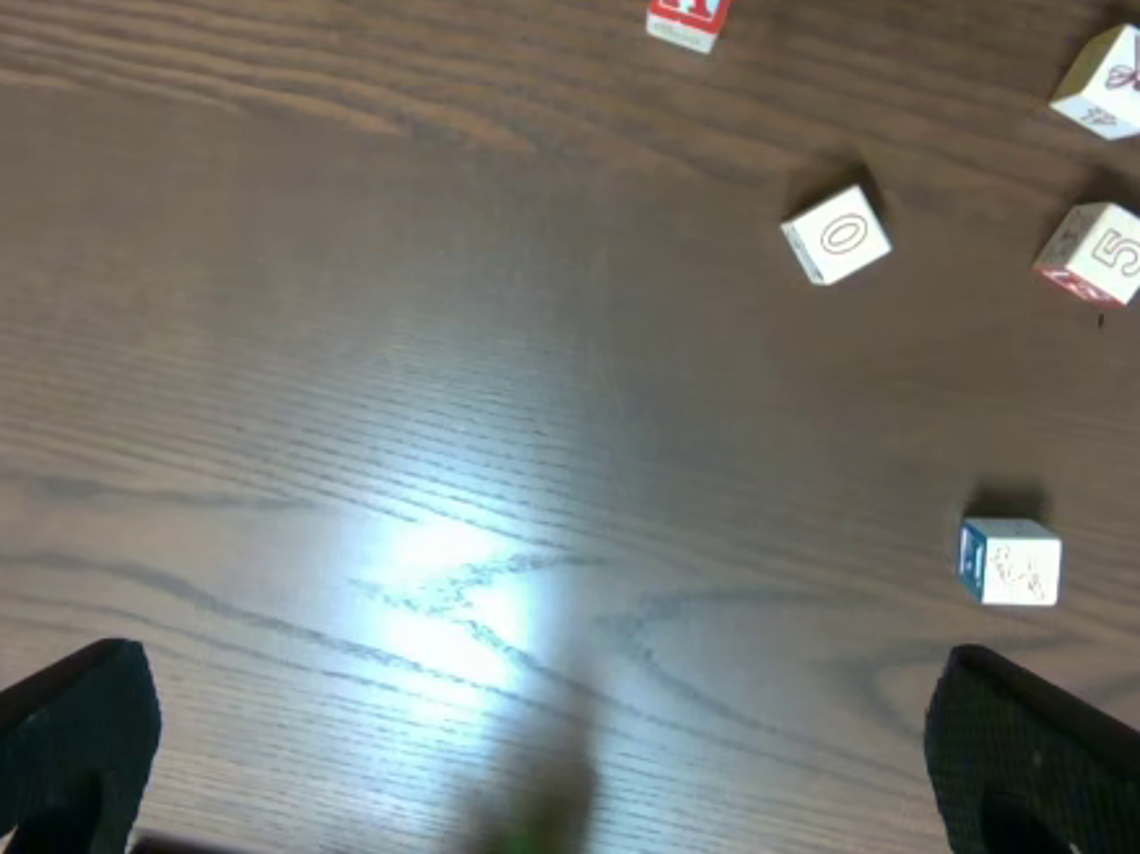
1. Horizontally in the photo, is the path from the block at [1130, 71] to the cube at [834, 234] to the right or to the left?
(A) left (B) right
(A) left
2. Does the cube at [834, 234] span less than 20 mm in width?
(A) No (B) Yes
(A) No
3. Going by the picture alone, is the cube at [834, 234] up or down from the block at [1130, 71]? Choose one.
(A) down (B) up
(A) down
